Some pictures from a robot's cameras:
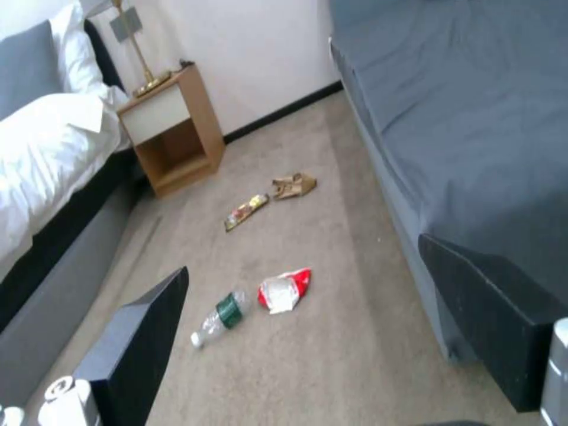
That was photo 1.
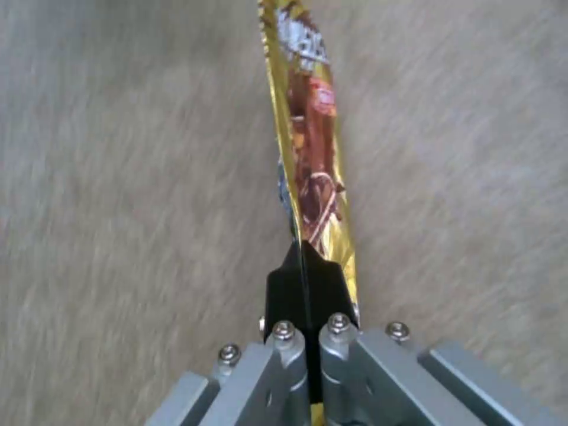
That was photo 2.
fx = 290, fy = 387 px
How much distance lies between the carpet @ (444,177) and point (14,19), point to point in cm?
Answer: around 41.2 centimeters
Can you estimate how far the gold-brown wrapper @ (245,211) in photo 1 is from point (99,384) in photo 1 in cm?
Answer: around 113.4 centimeters
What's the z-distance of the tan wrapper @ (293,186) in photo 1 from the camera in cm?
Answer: around 114.7 centimeters
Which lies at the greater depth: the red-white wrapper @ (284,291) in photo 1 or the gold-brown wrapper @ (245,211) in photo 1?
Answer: the gold-brown wrapper
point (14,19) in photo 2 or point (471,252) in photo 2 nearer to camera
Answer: point (471,252) in photo 2
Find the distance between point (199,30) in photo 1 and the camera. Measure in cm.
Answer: around 166.9 centimeters
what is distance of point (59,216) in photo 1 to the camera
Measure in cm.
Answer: around 117.4 centimeters
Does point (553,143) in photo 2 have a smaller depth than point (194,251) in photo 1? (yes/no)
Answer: yes
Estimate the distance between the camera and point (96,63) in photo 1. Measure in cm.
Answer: around 165.0 centimeters
